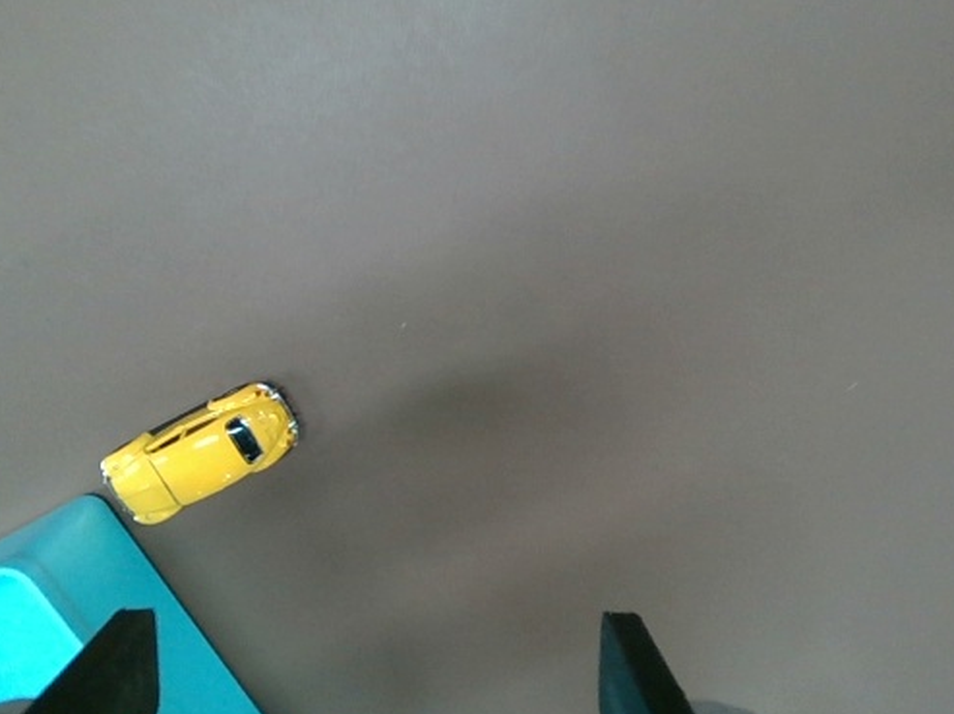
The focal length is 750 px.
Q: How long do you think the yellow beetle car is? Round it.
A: About 4 inches
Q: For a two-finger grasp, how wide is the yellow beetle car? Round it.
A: About 2 inches
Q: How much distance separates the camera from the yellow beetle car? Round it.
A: About 16 inches
